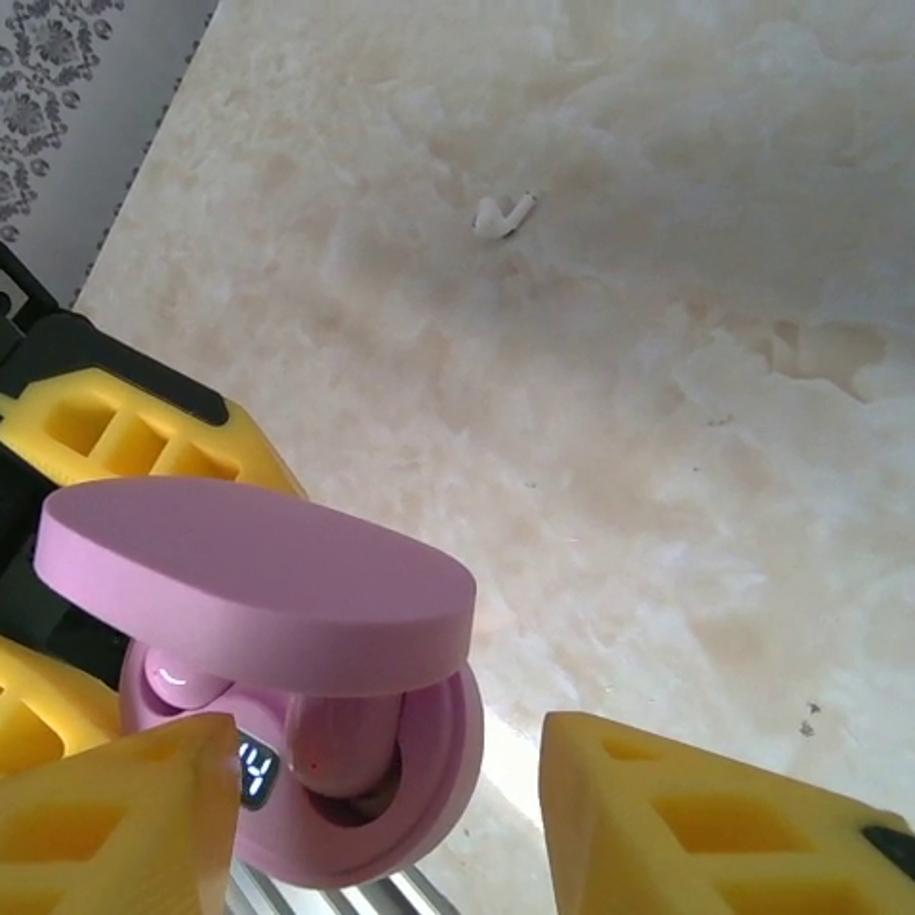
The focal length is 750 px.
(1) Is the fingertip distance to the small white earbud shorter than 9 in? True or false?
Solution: false
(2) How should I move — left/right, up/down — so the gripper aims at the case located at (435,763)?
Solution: 0.2 in right, then 0.1 in down
